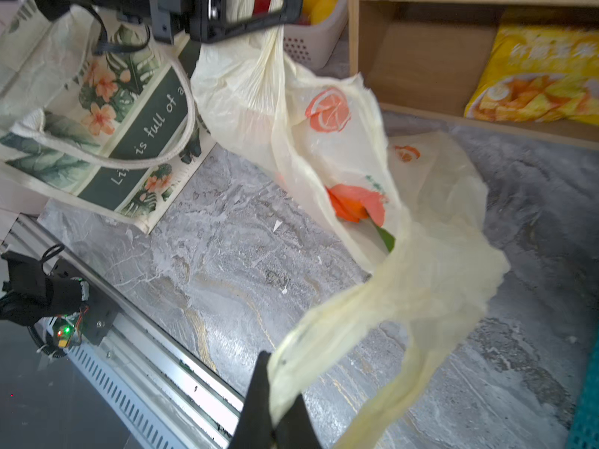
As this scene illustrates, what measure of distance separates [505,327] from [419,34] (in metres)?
0.394

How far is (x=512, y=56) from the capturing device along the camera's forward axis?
1.132 feet

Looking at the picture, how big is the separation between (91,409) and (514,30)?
31.31 inches

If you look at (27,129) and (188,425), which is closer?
(27,129)

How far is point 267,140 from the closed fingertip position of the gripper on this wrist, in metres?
0.193

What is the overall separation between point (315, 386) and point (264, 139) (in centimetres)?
29.0

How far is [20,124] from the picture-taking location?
0.220m

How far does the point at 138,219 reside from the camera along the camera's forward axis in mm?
423

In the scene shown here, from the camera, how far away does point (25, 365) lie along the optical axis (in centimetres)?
42.0

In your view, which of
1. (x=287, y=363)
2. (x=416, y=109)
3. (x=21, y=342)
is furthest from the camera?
(x=21, y=342)

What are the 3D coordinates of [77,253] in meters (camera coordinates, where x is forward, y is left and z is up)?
(0.464, 0.457, -0.056)

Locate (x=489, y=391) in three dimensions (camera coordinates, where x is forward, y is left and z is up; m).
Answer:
(0.298, -0.199, -0.167)

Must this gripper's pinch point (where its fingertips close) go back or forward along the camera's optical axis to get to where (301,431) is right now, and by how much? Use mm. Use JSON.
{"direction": "back", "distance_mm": 34}

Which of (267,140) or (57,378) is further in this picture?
(57,378)

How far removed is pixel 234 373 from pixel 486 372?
300 mm

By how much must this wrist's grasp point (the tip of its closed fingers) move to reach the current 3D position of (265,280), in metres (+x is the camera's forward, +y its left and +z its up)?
(0.280, 0.041, -0.030)

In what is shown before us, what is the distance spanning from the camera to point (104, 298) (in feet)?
1.362

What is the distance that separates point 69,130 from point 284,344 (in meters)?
0.359

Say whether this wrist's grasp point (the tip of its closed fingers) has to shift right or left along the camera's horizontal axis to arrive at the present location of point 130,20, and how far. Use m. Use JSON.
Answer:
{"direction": "left", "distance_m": 0.122}

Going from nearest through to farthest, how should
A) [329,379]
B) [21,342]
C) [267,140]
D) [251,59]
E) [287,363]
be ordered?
1. [287,363]
2. [251,59]
3. [267,140]
4. [329,379]
5. [21,342]

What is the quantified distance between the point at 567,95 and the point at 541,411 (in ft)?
1.030

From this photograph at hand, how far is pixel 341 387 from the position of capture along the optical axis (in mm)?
321

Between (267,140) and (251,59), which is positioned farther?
(267,140)

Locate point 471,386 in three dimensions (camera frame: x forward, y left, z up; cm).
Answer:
(30.2, -18.4, -16.5)

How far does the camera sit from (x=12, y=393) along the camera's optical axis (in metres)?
0.410

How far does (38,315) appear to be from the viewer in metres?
0.328

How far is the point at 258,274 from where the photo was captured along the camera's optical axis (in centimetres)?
38.0
